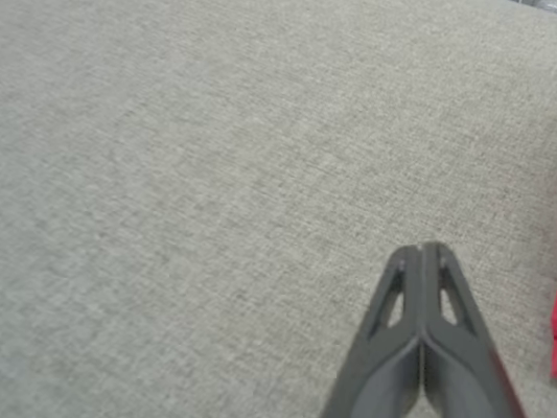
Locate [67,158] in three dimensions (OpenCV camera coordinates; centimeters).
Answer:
(-6.7, -1.6, 18.8)

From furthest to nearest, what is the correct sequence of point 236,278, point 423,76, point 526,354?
1. point 423,76
2. point 236,278
3. point 526,354

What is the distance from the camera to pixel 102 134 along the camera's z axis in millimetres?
195

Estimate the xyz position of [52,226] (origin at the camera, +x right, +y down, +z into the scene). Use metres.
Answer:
(-0.064, 0.005, 0.167)

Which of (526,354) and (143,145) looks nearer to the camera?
(526,354)

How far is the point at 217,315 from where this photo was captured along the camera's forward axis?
0.452 feet

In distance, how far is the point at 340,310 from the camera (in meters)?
0.13

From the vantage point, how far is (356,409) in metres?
0.07

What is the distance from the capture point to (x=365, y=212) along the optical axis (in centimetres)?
15.5

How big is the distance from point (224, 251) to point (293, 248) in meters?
0.02

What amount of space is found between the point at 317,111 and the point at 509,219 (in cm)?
8.1

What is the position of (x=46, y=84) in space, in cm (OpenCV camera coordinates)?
(-8.6, -4.7, 22.1)

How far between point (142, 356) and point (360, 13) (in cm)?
18.7

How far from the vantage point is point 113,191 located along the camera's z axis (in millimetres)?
174

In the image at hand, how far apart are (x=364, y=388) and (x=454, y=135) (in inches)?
5.08

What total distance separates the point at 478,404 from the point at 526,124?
14.4cm

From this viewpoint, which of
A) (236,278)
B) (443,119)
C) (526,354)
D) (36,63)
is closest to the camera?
(526,354)

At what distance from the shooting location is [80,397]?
12.9cm

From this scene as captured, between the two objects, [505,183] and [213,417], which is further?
[505,183]

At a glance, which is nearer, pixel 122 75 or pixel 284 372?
pixel 284 372

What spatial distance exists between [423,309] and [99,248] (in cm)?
10.7

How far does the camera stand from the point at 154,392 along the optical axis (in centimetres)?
12.7

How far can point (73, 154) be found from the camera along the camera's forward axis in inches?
7.45
